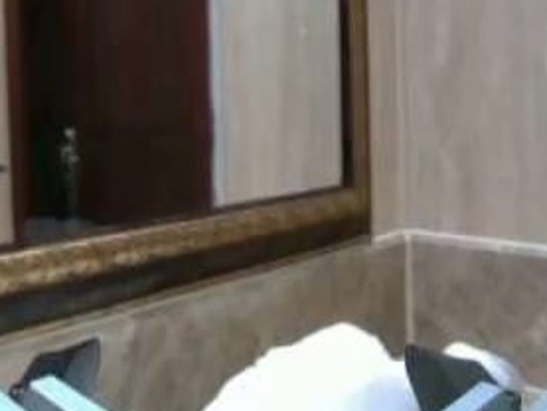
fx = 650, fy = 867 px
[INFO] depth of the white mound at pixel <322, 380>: 45.5 cm
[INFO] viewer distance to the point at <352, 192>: 74.5 cm
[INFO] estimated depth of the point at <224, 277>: 61.4 cm
